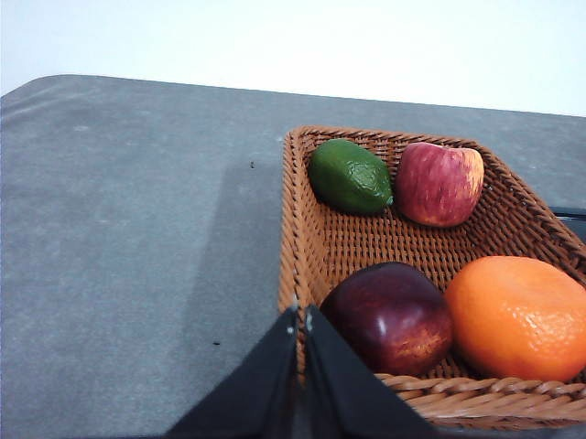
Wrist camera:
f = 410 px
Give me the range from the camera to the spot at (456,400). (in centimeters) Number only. 16.5
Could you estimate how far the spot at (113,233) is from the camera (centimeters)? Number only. 34.0
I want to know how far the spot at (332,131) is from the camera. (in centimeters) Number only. 40.5
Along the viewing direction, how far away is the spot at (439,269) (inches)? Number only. 12.8
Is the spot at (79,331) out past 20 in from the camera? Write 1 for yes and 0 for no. 0
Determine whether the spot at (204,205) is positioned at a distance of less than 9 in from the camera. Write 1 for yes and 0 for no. 0
